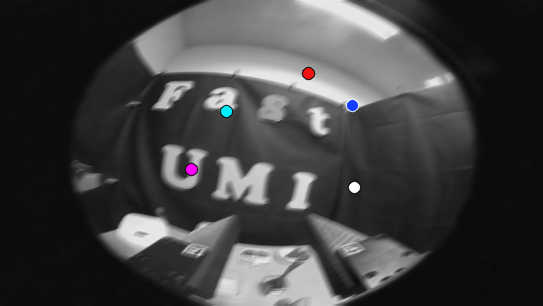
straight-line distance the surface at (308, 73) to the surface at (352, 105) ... 0.66 m.
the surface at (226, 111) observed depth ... 0.92 m.
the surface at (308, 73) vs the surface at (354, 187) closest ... The surface at (354, 187).
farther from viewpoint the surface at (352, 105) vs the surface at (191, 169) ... The surface at (352, 105).
